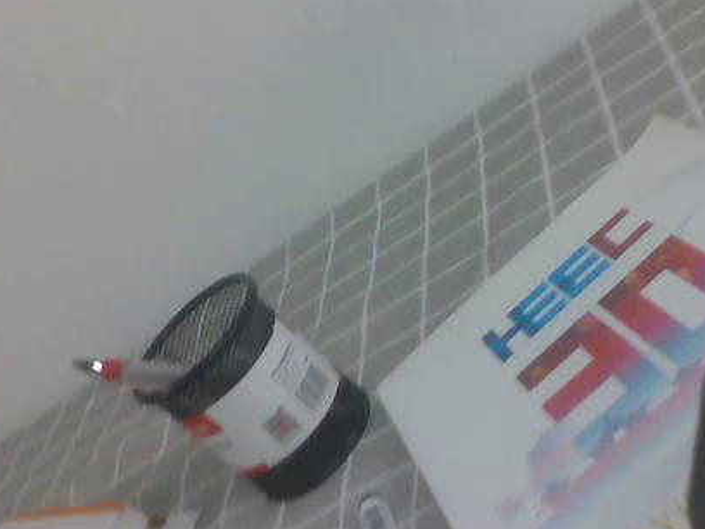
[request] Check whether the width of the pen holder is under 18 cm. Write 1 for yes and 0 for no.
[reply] 1
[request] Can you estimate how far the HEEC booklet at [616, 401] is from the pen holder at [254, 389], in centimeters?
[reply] 20.4
